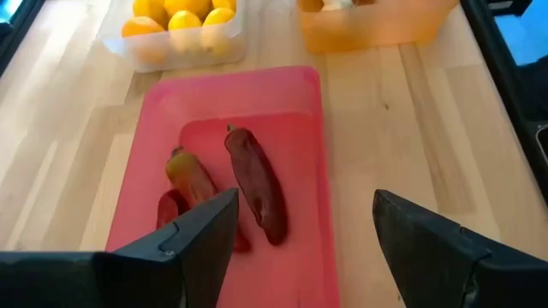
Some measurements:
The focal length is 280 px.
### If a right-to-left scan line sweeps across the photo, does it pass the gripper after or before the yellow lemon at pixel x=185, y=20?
before

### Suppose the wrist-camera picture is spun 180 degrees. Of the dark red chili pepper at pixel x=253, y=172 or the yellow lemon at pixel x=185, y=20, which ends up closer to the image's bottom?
the yellow lemon

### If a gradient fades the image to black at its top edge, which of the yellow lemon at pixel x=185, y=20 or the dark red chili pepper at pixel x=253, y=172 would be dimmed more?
the yellow lemon

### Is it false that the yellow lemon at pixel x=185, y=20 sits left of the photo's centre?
no

